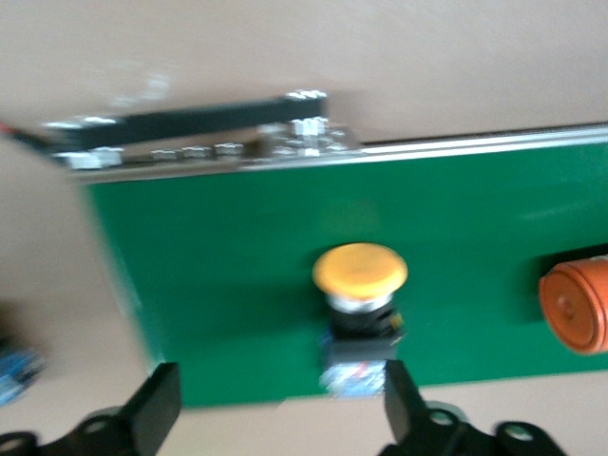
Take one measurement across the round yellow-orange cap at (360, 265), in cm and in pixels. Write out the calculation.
Actual size ≈ 2.8 cm
Opposite edges: (360, 243), (360, 299)
Apparent size = 299 − 243 = 56 px
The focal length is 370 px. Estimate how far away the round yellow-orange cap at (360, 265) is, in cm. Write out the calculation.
Distance = focal length × actual size ÷ apparent size = 370 × 2.8 ÷ 56 = 18.5 cm
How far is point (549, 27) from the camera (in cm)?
20.7
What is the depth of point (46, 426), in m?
0.34
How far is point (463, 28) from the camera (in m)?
0.21
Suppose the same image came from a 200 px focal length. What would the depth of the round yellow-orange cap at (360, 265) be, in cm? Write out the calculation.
Distance = focal length × actual size ÷ apparent size = 200 × 2.8 ÷ 56 = 10.0 cm
